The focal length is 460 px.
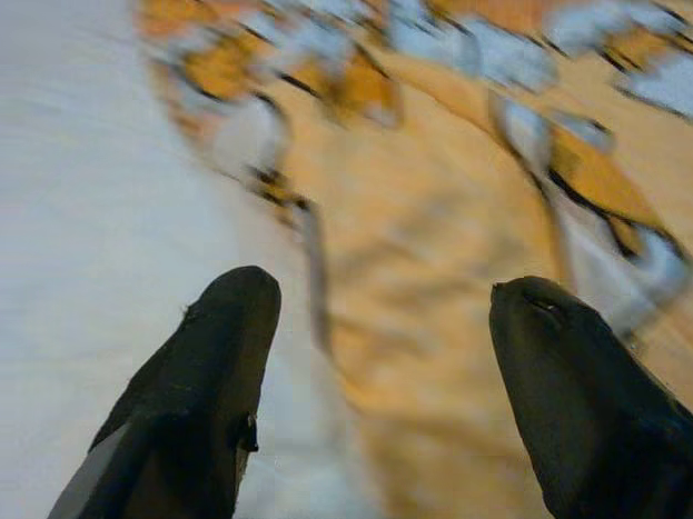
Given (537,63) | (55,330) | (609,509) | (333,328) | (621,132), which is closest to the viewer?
(609,509)

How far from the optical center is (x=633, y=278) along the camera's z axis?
9.97 inches

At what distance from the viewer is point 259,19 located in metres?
0.534

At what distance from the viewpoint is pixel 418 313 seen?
25.8cm

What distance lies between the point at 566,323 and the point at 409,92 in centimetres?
29.9

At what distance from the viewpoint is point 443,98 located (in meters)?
0.329

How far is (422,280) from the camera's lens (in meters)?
0.260

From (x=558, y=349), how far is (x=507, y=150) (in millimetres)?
246

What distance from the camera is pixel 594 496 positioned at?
6.6cm

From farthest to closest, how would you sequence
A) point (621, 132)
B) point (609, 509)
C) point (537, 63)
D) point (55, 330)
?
point (537, 63), point (621, 132), point (55, 330), point (609, 509)

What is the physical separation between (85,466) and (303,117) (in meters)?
0.273

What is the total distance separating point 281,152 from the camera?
0.300 meters

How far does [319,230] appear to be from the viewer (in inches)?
10.44

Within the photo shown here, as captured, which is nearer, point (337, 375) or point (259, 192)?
point (337, 375)

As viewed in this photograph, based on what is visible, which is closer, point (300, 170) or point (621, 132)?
point (300, 170)

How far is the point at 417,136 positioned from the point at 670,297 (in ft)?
0.575

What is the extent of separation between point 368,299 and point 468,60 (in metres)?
0.304

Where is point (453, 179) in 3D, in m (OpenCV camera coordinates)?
(0.066, -0.049, 0.283)

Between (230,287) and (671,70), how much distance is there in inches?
18.61

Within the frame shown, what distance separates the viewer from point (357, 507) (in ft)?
0.839

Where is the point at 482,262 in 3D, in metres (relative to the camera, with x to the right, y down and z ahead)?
(0.079, 0.002, 0.266)

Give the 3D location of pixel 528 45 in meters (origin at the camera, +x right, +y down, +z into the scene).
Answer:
(0.183, -0.215, 0.459)
